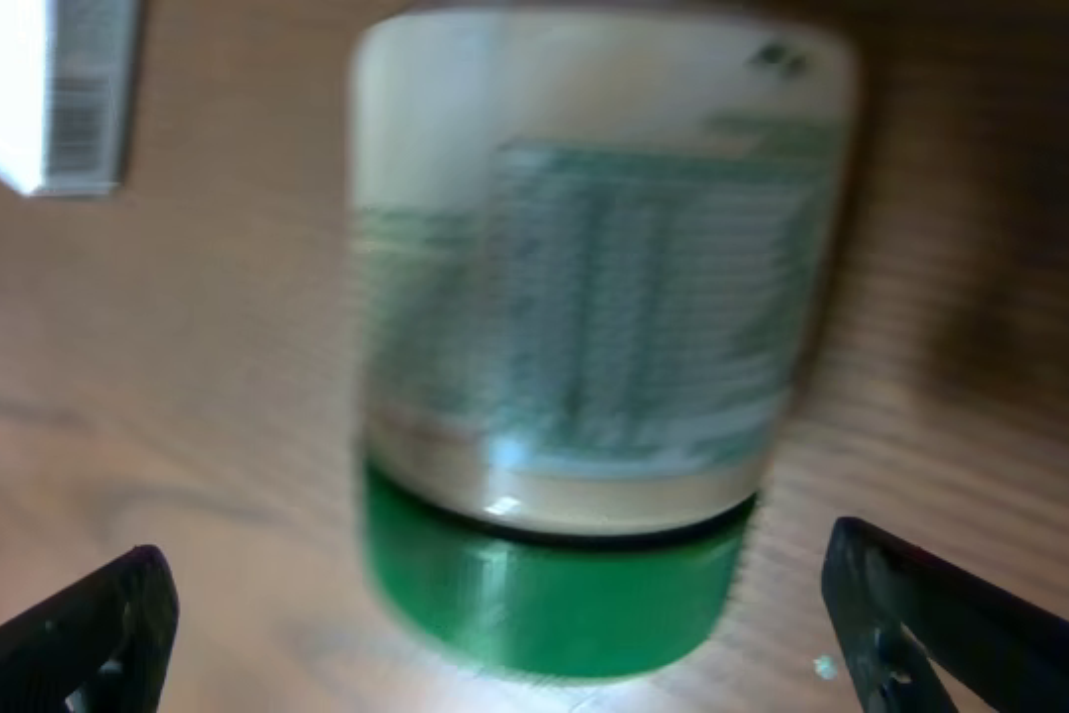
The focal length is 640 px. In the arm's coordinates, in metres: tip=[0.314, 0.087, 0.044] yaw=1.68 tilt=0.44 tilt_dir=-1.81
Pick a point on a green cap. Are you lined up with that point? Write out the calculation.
Green cap: at (549, 593)
Spot straight below the gripper: (482, 589)
Error right in the picture ~ 0.010 m
Error up in the picture ~ 0.004 m
Picture right, in the arm's axes = (cos(yaw), sin(yaw)) = (cos(1.68), sin(1.68)) = (-0.109, 0.994)
Picture up, in the arm's axes = (-sin(yaw), cos(yaw)) = (-0.994, -0.109)
Move = error right * picture right + error up * picture up = 0.010 * (-0.109, 0.994) + 0.004 * (-0.994, -0.109) = (-0.005, 0.010) m
New position = tip + move = (0.314, 0.087) + (-0.005, 0.010) = (0.309, 0.097) m
Distance to move = sqrt((-0.005)**2 + 0.010**2) = 0.011 m
Lined up (within 0.02 m)? 0.011 < 0.02, so yes
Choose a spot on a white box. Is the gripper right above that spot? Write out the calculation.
White box: at (34, 90)
Spot straight below the gripper: (482, 589)
Error right in the picture ~ -0.136 m
Error up in the picture ~ 0.077 m
Picture right, in the arm's axes = (cos(yaw), sin(yaw)) = (cos(1.68), sin(1.68)) = (-0.109, 0.994)
Picture up, in the arm's axes = (-sin(yaw), cos(yaw)) = (-0.994, -0.109)
Move = error right * picture right + error up * picture up = -0.136 * (-0.109, 0.994) + 0.077 * (-0.994, -0.109) = (-0.062, -0.144) m
New position = tip + move = (0.314, 0.087) + (-0.062, -0.144) = (0.252, -0.057) m
Distance to move = sqrt((-0.062)**2 + (-0.144)**2) = 0.157 m
Lined up (within 0.02 m)? 0.157 >= 0.02, so no
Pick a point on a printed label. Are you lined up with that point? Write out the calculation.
Printed label: at (616, 298)
Spot straight below the gripper: (482, 589)
Error right in the picture ~ 0.017 m
Error up in the picture ~ 0.045 m
Picture right, in the arm's axes = (cos(yaw), sin(yaw)) = (cos(1.68), sin(1.68)) = (-0.109, 0.994)
Picture up, in the arm's axes = (-sin(yaw), cos(yaw)) = (-0.994, -0.109)
Move = error right * picture right + error up * picture up = 0.017 * (-0.109, 0.994) + 0.045 * (-0.994, -0.109) = (-0.047, 0.012) m
New position = tip + move = (0.314, 0.087) + (-0.047, 0.012) = (0.267, 0.099) m
Distance to move = sqrt((-0.047)**2 + 0.012**2) = 0.049 m
Lined up (within 0.02 m)? 0.049 >= 0.02, so no
